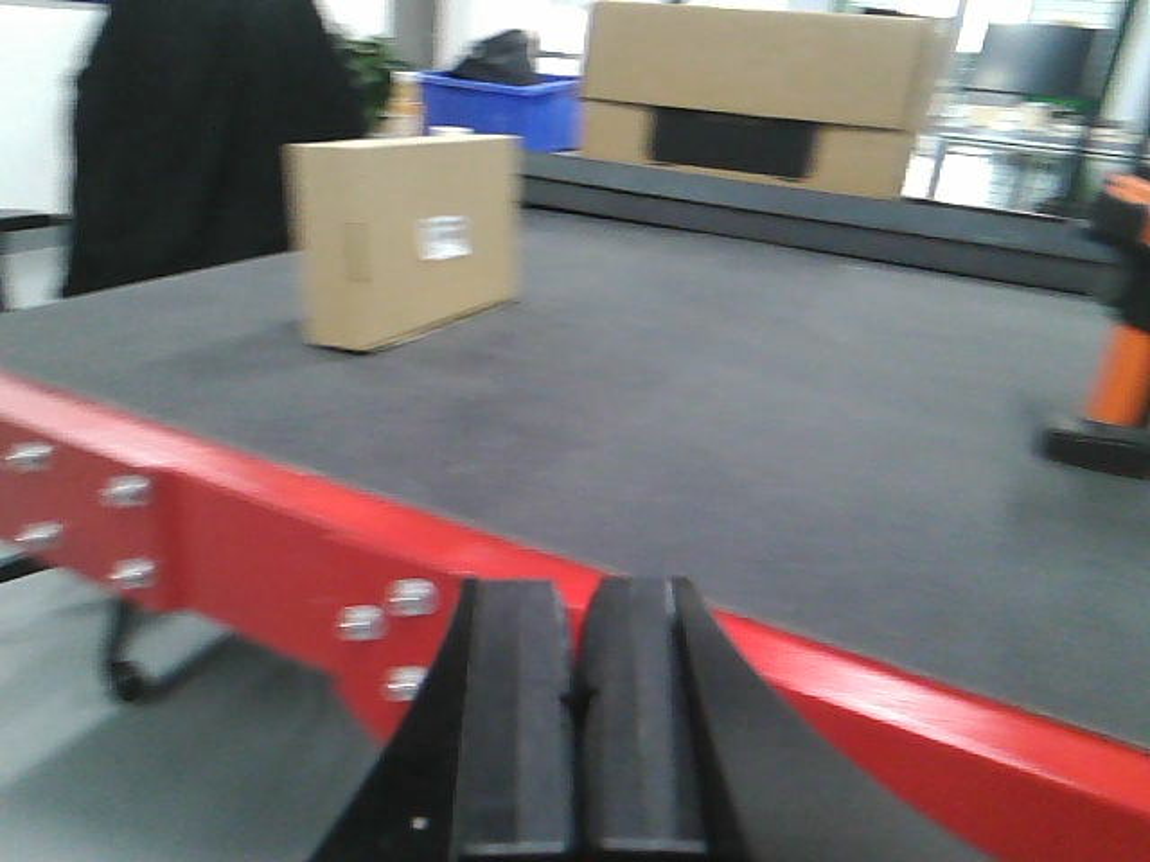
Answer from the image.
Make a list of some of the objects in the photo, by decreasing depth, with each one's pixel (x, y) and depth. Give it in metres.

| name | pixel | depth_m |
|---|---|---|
| brown cardboard box | [820, 101] | 1.331 |
| brown cardboard box | [399, 239] | 0.686 |

